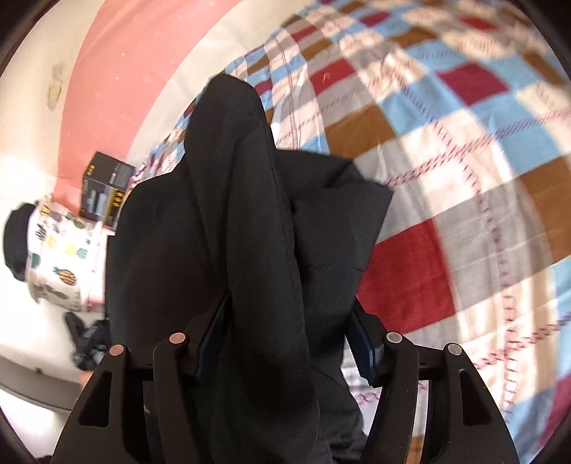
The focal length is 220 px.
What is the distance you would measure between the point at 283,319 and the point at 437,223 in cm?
12.2

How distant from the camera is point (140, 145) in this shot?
0.787 metres

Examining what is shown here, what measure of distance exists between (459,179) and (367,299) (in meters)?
0.114

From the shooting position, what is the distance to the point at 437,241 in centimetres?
12.3

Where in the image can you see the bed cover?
(464, 142)

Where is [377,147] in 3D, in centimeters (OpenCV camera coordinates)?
(8.4, -8.2, 17.2)

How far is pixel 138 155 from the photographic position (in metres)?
0.836

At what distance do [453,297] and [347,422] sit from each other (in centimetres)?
10.1

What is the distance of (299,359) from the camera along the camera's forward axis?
0.087 metres

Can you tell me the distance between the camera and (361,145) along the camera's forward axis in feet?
0.603

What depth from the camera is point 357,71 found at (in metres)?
0.219

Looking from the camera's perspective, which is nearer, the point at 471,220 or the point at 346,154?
the point at 471,220

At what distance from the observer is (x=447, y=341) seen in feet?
0.320

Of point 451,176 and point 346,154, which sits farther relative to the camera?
point 346,154

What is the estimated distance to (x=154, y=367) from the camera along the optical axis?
0.179 feet

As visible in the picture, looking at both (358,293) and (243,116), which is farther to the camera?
(358,293)

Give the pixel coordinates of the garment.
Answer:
(232, 160)

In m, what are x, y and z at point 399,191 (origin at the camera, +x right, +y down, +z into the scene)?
(0.089, -0.037, 0.150)

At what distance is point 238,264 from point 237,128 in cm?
8.6

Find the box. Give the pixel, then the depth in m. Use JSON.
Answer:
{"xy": [105, 188], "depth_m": 0.772}
